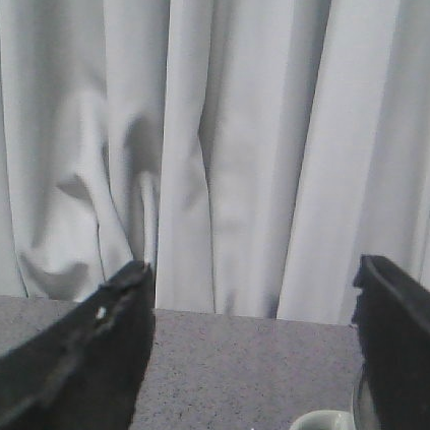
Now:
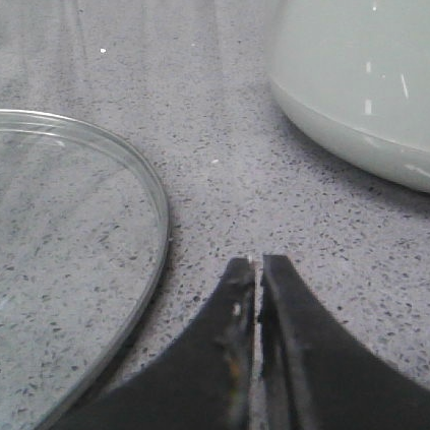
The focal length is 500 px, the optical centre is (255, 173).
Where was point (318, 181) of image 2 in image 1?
out of view
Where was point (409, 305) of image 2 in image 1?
out of view
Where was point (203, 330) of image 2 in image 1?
on the gripper
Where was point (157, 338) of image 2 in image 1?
out of view
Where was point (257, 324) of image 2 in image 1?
on the gripper
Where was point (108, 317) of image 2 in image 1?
out of view
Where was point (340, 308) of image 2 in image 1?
out of view
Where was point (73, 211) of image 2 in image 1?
out of view
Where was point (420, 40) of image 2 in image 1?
out of view
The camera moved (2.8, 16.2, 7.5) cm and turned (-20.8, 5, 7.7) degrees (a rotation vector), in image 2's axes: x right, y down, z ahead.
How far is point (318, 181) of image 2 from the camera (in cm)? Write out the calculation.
Same point in image 1: out of view, so can't triangulate
Depth ≈ 25.4 cm
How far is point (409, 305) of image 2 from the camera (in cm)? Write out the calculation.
Same point in image 1: out of view, so can't triangulate
Depth ≈ 18.5 cm
